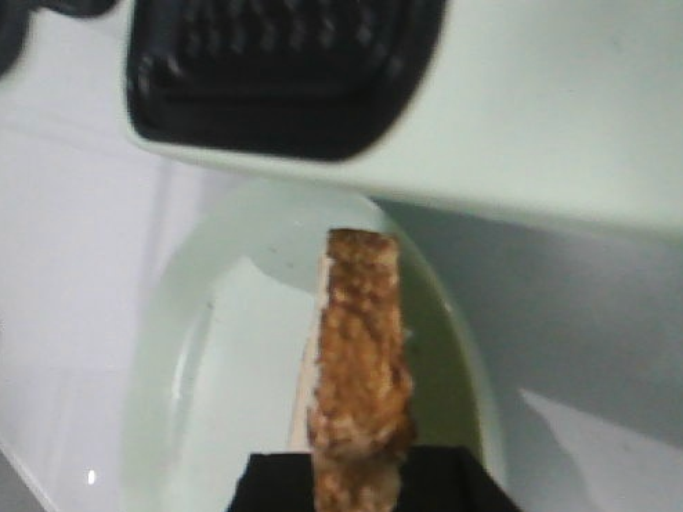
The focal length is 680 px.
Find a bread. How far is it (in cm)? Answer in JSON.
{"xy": [362, 432], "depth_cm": 8.5}
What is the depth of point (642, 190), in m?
0.095
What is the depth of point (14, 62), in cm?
21.7
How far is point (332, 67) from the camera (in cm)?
14.4
